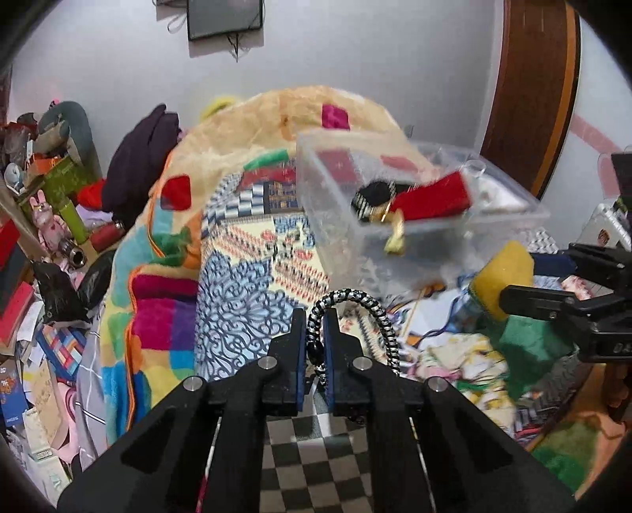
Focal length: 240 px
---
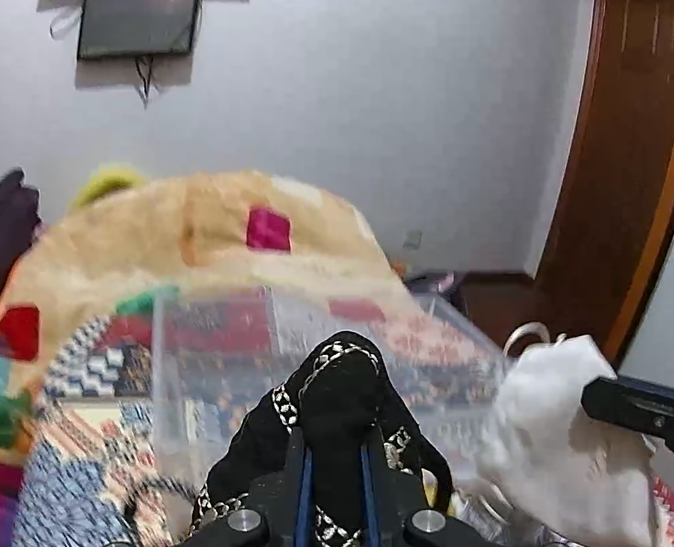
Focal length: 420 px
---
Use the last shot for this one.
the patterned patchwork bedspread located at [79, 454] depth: 226 mm
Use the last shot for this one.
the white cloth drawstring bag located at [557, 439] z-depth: 151 mm
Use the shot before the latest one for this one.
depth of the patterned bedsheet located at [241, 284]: 187 mm
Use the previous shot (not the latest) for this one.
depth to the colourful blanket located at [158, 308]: 321 mm
